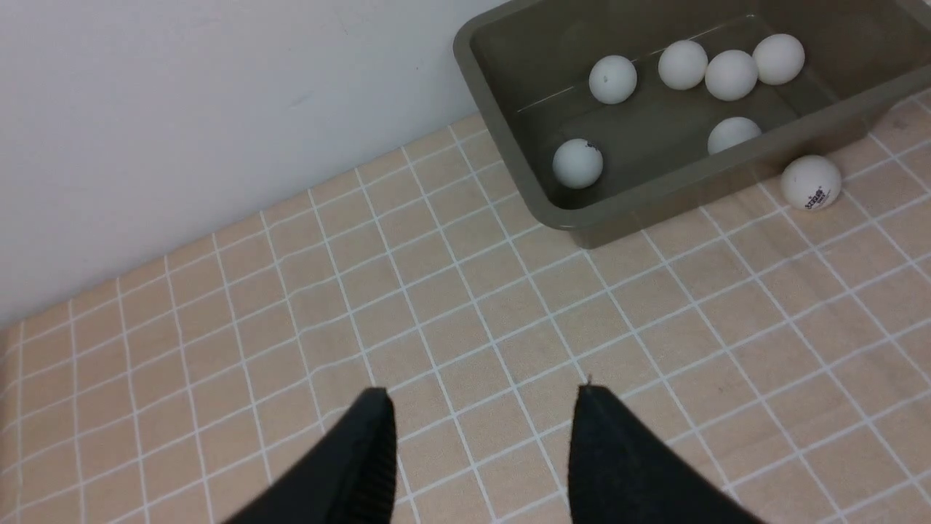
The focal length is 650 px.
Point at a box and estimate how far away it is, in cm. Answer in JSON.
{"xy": [654, 200], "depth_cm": 42.5}
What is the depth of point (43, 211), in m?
0.537
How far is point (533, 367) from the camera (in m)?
0.479
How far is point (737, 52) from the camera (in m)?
0.534
